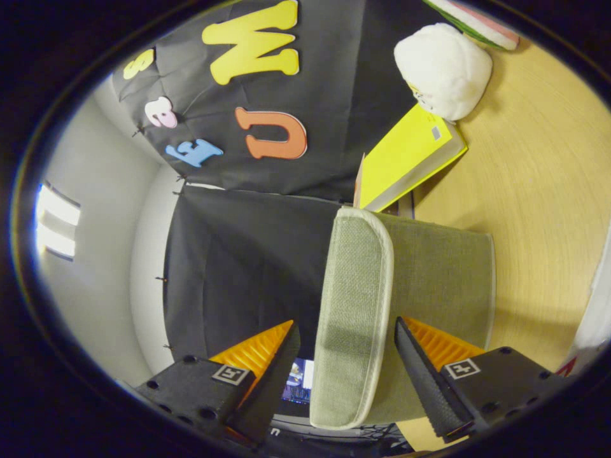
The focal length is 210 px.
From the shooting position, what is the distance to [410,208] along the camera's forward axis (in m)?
0.408

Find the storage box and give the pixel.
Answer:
(442, 280)

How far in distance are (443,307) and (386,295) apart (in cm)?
6.7

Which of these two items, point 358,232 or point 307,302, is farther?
point 307,302

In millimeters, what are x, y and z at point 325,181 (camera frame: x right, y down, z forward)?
(84, -244, 898)

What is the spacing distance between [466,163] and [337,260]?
275 millimetres

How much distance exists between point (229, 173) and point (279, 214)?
384mm

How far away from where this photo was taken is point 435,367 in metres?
0.057

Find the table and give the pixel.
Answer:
[543,210]

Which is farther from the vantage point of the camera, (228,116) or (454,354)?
(228,116)

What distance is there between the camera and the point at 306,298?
92.1 cm

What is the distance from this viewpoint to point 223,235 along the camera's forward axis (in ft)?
3.487

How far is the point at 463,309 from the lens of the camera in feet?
0.415

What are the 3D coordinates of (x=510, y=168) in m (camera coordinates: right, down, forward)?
(0.224, -0.084, 0.132)

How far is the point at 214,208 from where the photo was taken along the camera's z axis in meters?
1.108

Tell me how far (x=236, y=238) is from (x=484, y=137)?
42.67 inches

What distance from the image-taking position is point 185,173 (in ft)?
3.649

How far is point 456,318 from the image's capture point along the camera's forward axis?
12.4cm

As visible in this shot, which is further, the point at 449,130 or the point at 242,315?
the point at 242,315
